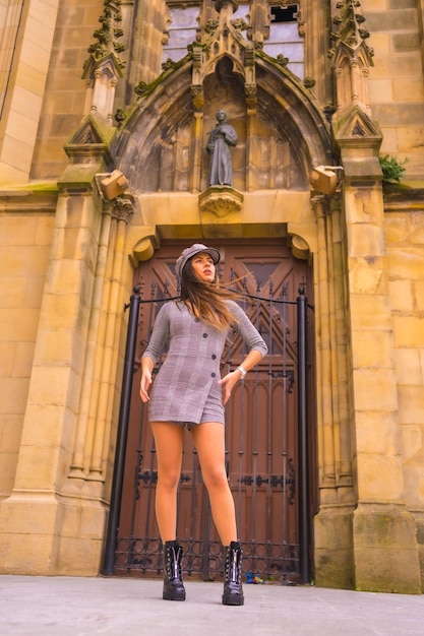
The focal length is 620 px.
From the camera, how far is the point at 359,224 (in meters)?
6.55

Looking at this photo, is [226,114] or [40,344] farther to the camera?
[226,114]

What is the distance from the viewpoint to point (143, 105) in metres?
8.06

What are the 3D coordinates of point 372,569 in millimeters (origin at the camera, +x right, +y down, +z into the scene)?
(1326, 2078, 5090)

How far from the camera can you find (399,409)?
623 centimetres

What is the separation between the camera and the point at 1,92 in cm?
860

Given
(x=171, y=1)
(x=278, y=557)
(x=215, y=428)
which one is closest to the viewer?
(x=215, y=428)

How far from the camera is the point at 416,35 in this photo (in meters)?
8.45

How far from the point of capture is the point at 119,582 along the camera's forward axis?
4.86 m

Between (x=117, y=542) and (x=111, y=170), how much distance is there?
14.4 feet

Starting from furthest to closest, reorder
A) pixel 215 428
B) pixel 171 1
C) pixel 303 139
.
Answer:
1. pixel 171 1
2. pixel 303 139
3. pixel 215 428

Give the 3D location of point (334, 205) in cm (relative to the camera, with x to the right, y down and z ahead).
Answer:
(143, -132, 723)

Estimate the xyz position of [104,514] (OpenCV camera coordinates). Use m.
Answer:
(-1.08, 1.98, 6.19)

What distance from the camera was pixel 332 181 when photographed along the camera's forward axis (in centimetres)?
702

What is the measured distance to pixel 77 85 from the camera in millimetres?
8852

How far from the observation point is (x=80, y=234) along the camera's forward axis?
686 cm

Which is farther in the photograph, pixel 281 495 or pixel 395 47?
pixel 395 47

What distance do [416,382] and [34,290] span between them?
4.34 meters

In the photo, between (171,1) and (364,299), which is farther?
(171,1)

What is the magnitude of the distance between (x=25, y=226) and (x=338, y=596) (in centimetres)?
549

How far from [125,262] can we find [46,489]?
2.91 m

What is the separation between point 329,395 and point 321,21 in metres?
5.68

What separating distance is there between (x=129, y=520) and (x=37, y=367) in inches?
76.6
